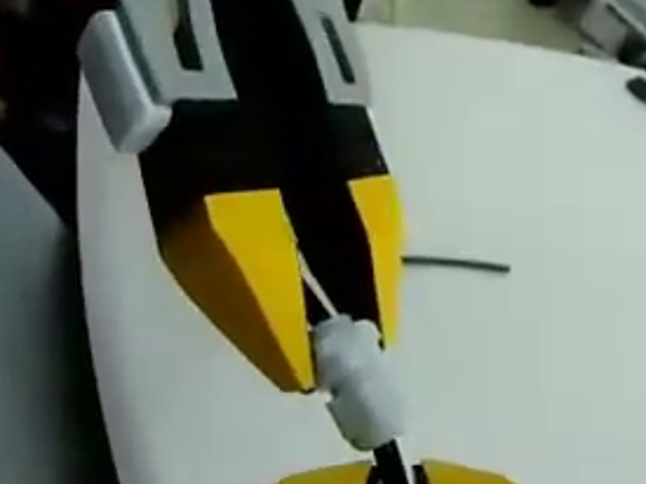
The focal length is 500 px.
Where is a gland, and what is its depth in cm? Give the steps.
Location: (351, 374)
Endpoints: (322, 394), (391, 371)
Apparent span = √((391 - 322)² + (394 - 371)²) = 73 px
Actual span ≈ 1.7 cm
Depth = focal length · actual span / apparent span = 500 · 1.7 / 73 = 11.6 cm
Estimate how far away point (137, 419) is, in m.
0.25
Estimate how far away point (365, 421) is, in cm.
10.9
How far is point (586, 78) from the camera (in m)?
0.81
